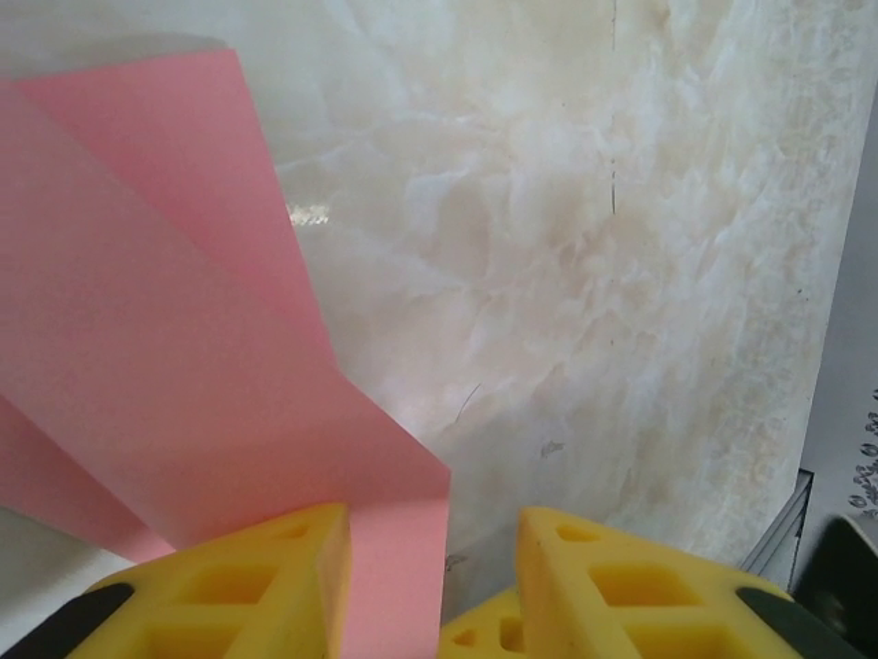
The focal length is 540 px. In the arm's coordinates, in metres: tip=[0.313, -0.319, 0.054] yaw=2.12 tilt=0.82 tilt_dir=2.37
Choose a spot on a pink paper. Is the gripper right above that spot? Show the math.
Pink paper: at (144, 357)
Going straight down, the gripper lands at: (402, 512)
Error right in the image ≈ -0.034 m
Error up in the image ≈ 0.034 m
Image right, in the arm's axes = (cos(yaw), sin(yaw)) = (cos(2.12), sin(2.12)) = (-0.522, 0.853)
Image up, in the arm's axes = (-sin(yaw), cos(yaw)) = (-0.853, -0.522)
Move = error right × image right + error up × image up = -0.034 × (-0.522, 0.853) + 0.034 × (-0.853, -0.522) = (-0.011, -0.047) m
Goal = tip + move = (0.313, -0.319) + (-0.011, -0.047) = (0.302, -0.366) m
Length of the move = √((-0.011)² + (-0.047)²) = 0.048 m
Lined up (within 0.02 m)? 0.048 ≥ 0.02, so no
